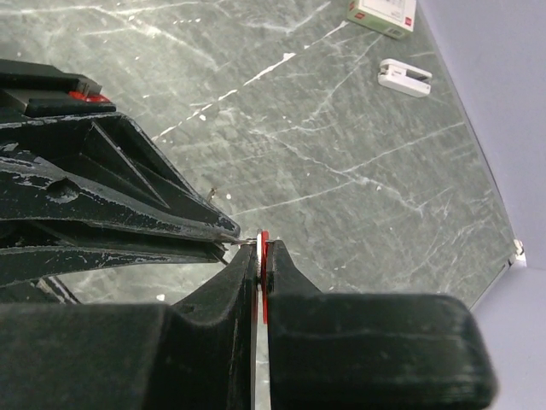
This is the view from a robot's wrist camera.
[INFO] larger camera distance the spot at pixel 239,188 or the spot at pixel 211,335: the spot at pixel 239,188
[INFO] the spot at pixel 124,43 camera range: 409 millimetres
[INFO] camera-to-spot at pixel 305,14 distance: 509 millimetres
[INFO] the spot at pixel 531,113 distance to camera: 583 millimetres
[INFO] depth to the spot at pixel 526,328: 648 millimetres
